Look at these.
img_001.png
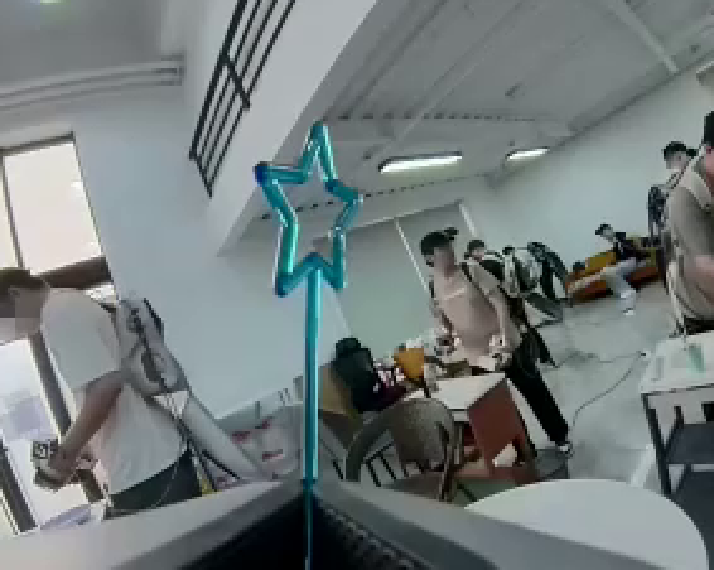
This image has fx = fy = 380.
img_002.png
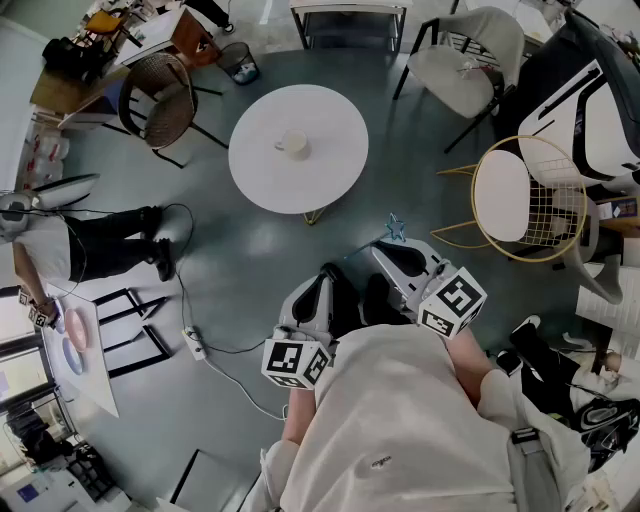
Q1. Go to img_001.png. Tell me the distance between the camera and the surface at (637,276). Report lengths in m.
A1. 5.19 metres

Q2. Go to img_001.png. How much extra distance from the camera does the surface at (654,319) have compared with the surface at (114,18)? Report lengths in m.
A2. 0.60 metres

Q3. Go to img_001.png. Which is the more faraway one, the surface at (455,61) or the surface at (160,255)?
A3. The surface at (160,255)

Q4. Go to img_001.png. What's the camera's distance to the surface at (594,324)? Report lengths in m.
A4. 4.68 metres

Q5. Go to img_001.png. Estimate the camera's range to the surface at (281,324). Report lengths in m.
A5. 4.36 metres

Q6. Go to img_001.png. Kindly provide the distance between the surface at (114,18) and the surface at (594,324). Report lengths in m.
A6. 6.85 metres

